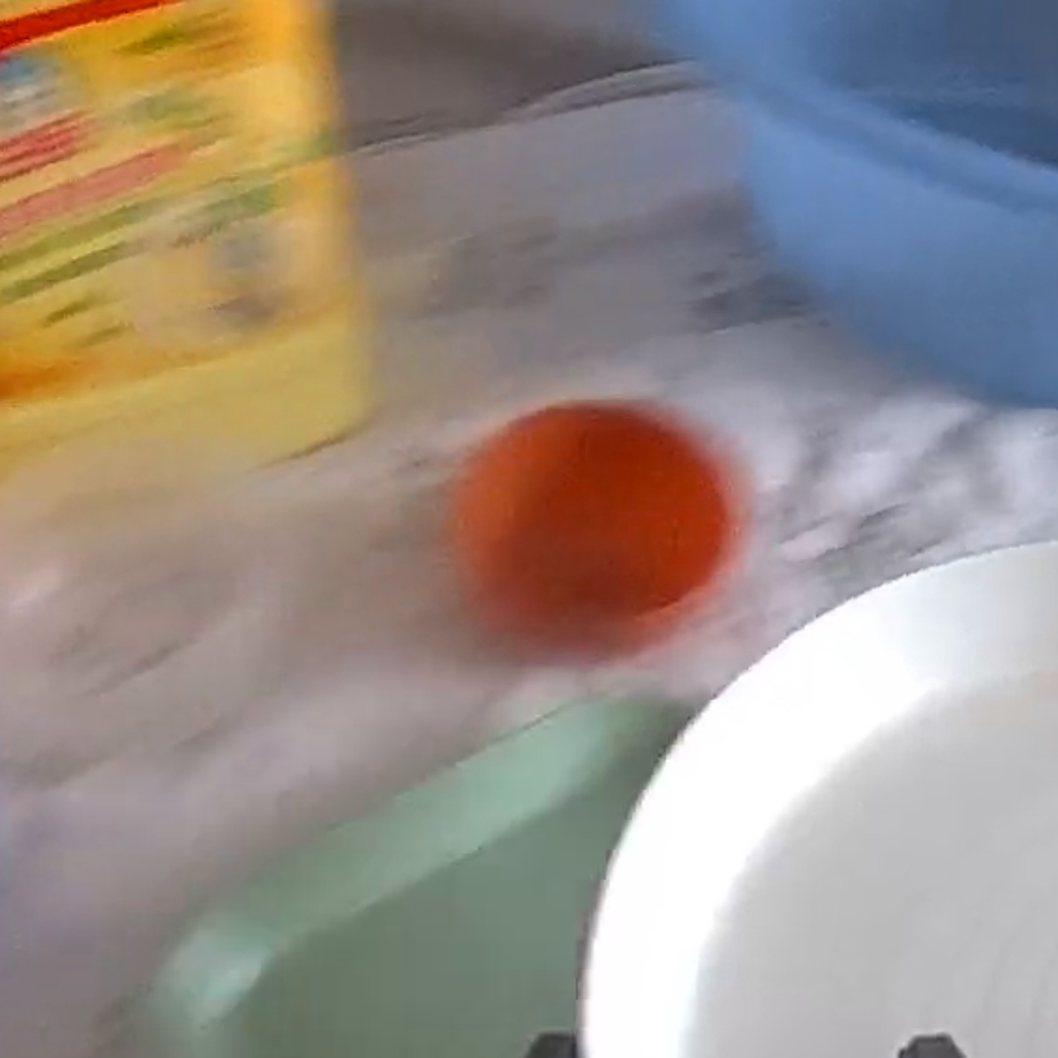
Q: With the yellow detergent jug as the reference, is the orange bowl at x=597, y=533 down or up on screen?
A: down
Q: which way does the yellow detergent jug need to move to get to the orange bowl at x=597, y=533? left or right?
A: right
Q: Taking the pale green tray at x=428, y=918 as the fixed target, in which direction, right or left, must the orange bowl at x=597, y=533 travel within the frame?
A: left
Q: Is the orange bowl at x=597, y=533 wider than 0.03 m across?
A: yes
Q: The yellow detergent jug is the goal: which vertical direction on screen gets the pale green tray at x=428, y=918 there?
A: up
